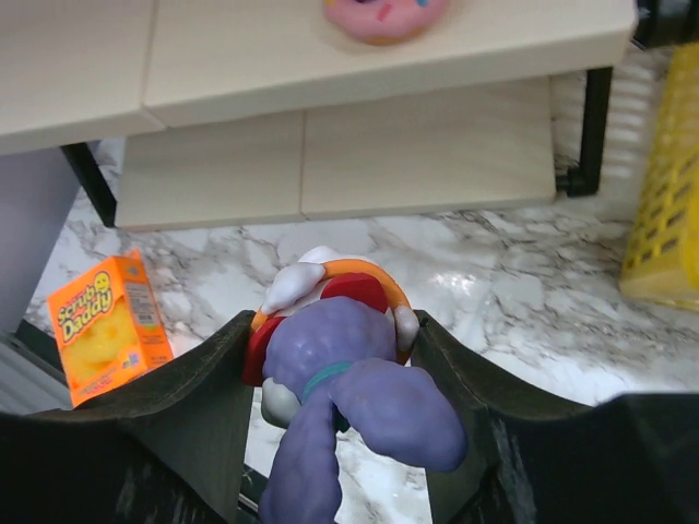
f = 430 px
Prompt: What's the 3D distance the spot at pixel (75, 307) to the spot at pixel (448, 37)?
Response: Just about 0.472 metres.

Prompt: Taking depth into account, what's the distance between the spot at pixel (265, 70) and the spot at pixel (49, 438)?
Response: Just about 0.196 metres.

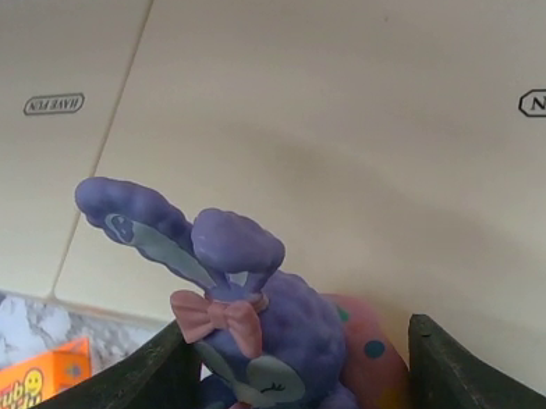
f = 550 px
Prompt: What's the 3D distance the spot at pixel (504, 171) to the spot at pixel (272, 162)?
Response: Just about 0.081 metres.

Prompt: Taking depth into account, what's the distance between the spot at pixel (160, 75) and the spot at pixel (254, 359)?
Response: Just about 0.166 metres.

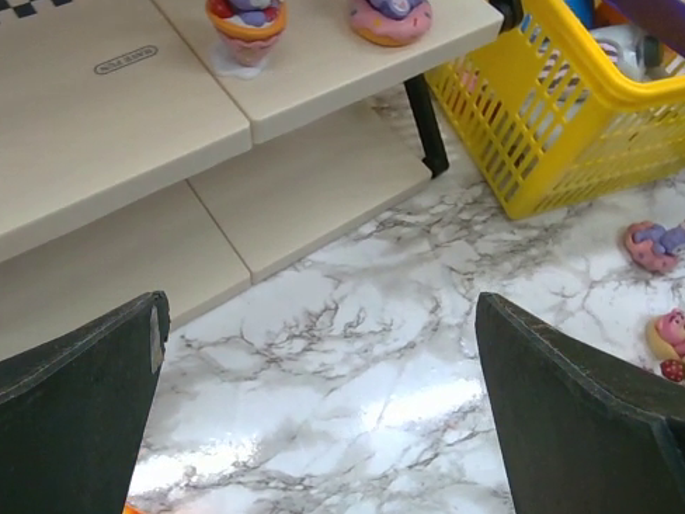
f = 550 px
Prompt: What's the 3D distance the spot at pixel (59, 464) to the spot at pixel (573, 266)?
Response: Just about 0.593 metres.

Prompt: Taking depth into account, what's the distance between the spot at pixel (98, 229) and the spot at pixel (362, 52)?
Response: Just about 0.300 metres.

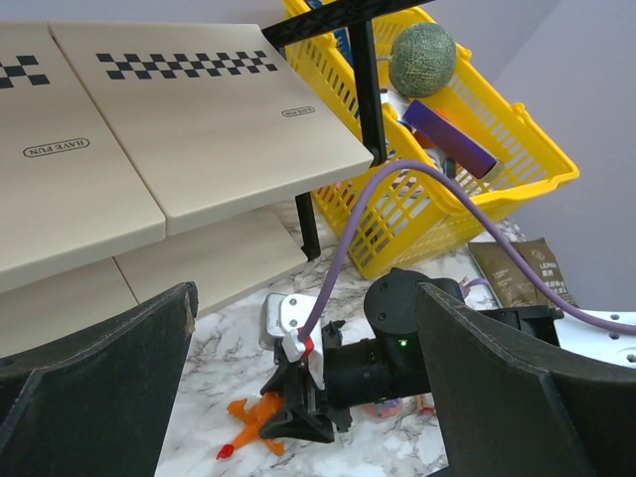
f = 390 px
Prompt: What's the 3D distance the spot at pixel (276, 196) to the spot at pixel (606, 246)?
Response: Just about 0.762 metres.

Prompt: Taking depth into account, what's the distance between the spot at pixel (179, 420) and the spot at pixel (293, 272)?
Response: Just about 0.241 metres.

